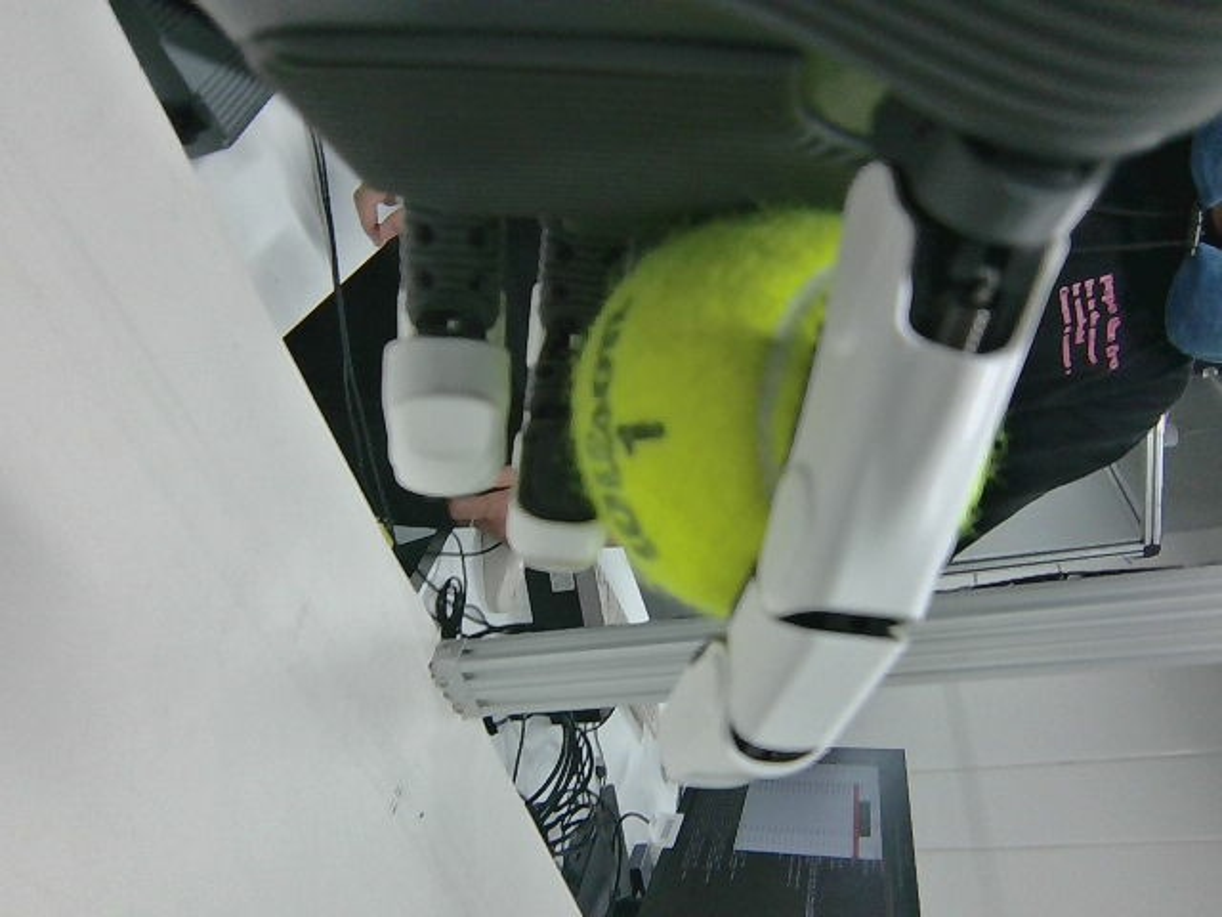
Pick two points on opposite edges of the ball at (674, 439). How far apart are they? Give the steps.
True span ≈ 4.7 cm
Edge pixels: (639, 573), (732, 219)
Apparent span = √((732 − 639)² + (573 − 219)²) = 366 px
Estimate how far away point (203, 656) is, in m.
0.447
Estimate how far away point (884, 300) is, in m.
0.076
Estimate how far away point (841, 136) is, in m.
0.084
